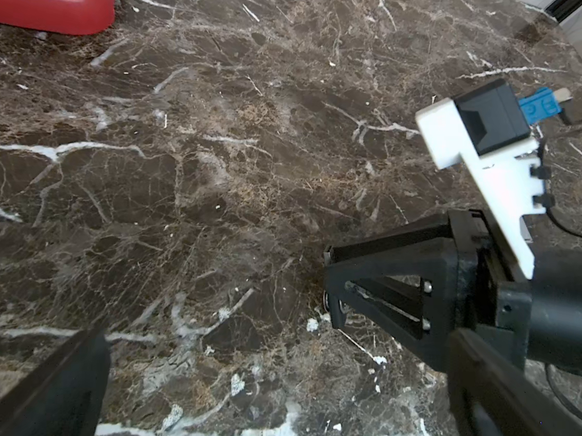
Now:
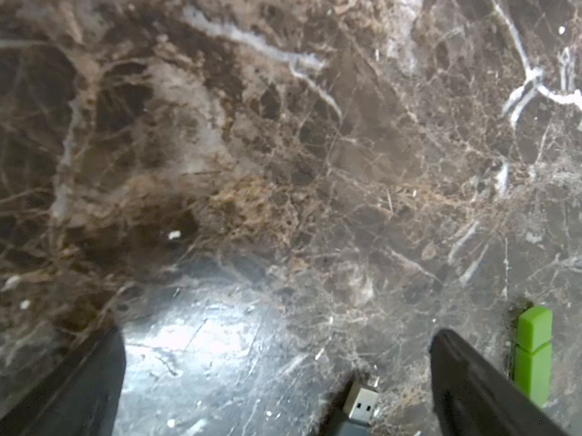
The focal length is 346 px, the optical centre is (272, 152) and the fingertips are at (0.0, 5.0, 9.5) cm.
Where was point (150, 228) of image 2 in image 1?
[208, 205]
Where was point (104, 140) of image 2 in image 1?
[187, 177]
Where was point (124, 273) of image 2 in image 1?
[203, 222]
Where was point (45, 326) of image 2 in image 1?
[179, 243]
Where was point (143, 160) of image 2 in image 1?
[200, 182]
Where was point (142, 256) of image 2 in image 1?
[208, 215]
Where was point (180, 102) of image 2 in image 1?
[208, 162]
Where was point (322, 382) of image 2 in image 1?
[308, 273]
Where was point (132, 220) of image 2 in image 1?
[201, 202]
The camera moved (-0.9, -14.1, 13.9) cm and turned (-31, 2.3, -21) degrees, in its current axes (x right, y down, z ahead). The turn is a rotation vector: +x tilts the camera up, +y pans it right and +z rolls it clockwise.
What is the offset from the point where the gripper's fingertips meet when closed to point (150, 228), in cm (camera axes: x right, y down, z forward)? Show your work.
Same point in image 1: (208, 205)
Lens distortion: small
Without the rotation = (208, 205) rotated by (31, -2.3, 21) degrees = (208, -19)
Disparity in y = -19 - 228 = -247 px
Pixels from centre = -19 - 152 = -171 px
Depth = (focal length × move down - pixels from centre × move ahead) / disparity = (346 × (-14.1) - (-171) × 13.9) / (-247) = (-4878.6 - (-2376.9)) / (-247) = -2501.7 / (-247) = 10.1 cm
Right of the camera = (x - centre x) × depth / focal length = (150 - 272) × 10.1 / 346 = -3.6 cm
Down from the camera = (y - centre y) × depth / focal length = (228 - 152) × 10.1 / 346 = 2.2 cm
Offset = (right, down, depth) - fingertips = (-3.6, 2.2, 10.1) - (0.0, 5.0, 9.5) = (-3.6, -2.8, 0.6) cm
If I closed now, would that point be between the fingertips? no
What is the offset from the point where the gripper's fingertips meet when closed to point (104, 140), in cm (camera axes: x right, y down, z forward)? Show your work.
Same point in image 1: (187, 177)
Lens distortion: small
Without the rotation = (187, 177) rotated by (31, -2.3, 21) degrees = (193, -63)
Disparity in y = -63 - 140 = -203 px
Pixels from centre = -63 - 152 = -215 px
Depth = (focal length × move down - pixels from centre × move ahead) / disparity = (346 × (-14.1) - (-215) × 13.9) / (-203) = (-4878.6 - (-2988.5)) / (-203) = -1890.1 / (-203) = 9.3 cm
Right of the camera = (x - centre x) × depth / focal length = (104 - 272) × 9.3 / 346 = -4.5 cm
Down from the camera = (y - centre y) × depth / focal length = (140 - 152) × 9.3 / 346 = -0.3 cm
Offset = (right, down, depth) - fingertips = (-4.5, -0.3, 9.3) - (0.0, 5.0, 9.5) = (-4.5, -5.3, -0.2) cm
If I closed now, would that point be between the fingertips? no
